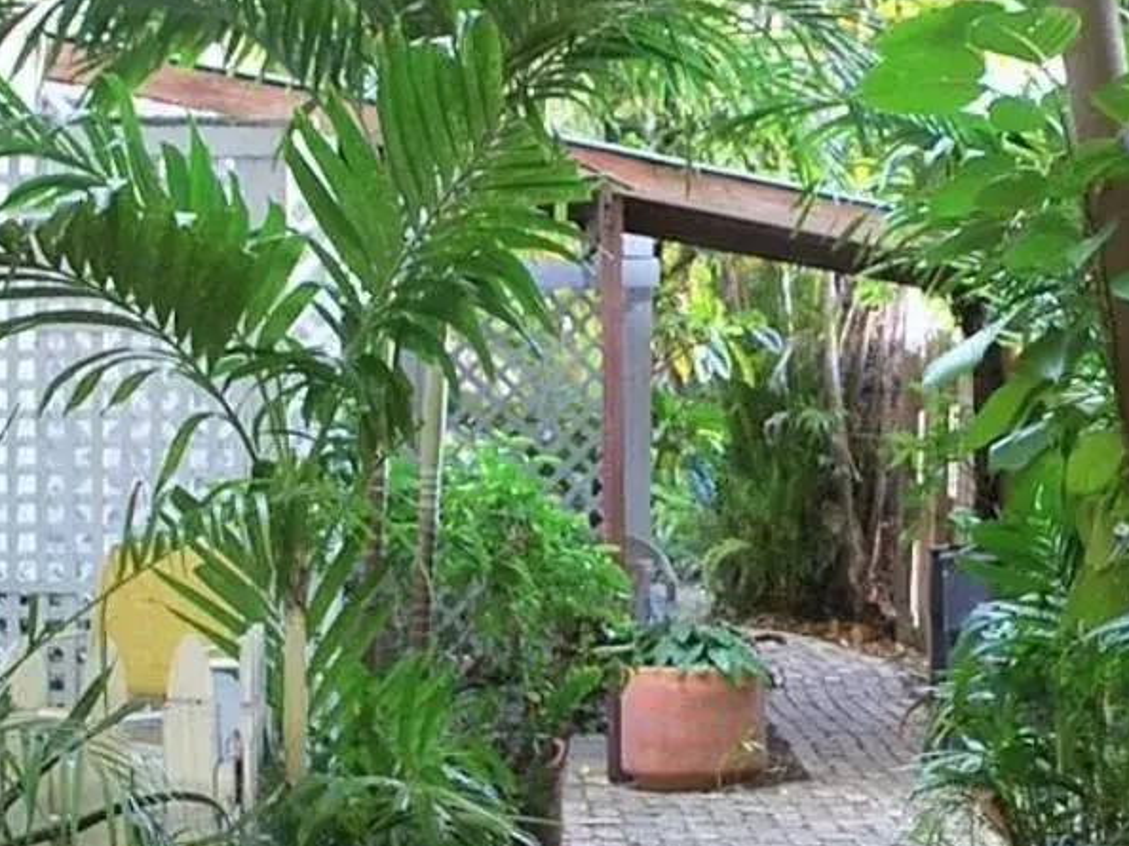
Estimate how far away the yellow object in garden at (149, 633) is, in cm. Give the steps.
Endpoints: (151, 564), (150, 706)
Physical size ≈ 27.7 cm
Apparent size = √((151 − 150)² + (706 − 564)²) = 142 px
Focal length ≈ 2460 px
Depth = focal length × physical size / apparent size = 2460 × 27.7 / 142 = 479.9 cm
